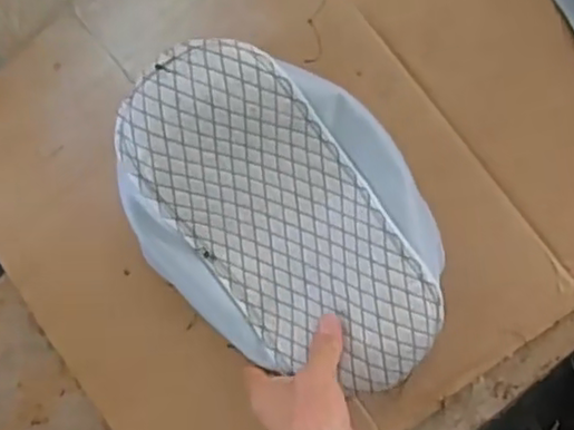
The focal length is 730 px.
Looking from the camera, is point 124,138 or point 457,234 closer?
point 124,138

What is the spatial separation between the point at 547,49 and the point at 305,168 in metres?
0.23

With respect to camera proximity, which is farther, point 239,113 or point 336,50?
point 336,50

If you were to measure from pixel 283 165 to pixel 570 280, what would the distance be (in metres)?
0.26

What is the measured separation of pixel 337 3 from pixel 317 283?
0.26 meters

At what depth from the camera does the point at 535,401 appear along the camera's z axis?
1.26m

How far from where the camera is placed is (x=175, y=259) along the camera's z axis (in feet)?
1.98

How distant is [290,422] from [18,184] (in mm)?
350

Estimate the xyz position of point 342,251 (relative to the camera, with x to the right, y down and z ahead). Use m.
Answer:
(0.045, 0.030, 0.596)

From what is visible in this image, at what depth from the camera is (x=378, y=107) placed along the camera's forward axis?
0.66 meters

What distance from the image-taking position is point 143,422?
0.66m

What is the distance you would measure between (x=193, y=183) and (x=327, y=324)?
15.6 cm

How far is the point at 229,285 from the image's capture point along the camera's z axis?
61.1cm

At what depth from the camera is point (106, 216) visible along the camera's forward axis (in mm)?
677

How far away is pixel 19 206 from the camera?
683 mm

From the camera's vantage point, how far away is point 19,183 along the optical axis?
2.250 feet

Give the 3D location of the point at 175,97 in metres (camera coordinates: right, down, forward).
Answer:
(-0.084, -0.089, 0.547)

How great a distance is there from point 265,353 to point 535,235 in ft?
0.83

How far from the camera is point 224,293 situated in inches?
24.05

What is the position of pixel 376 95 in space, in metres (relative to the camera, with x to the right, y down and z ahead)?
(0.080, -0.108, 0.661)
